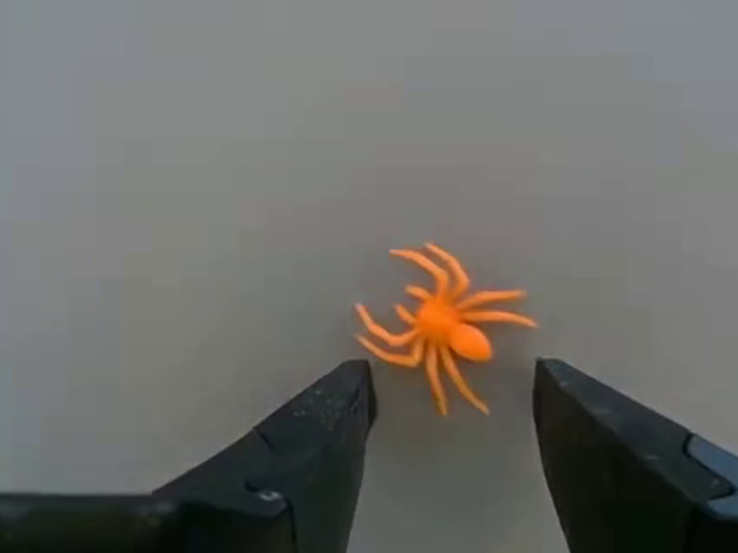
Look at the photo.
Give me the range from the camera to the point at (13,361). 4.0 in
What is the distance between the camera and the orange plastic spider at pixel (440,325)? 4.3 in
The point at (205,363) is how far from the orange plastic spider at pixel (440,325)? 1.8 in
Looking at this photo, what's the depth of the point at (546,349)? 4.3 in
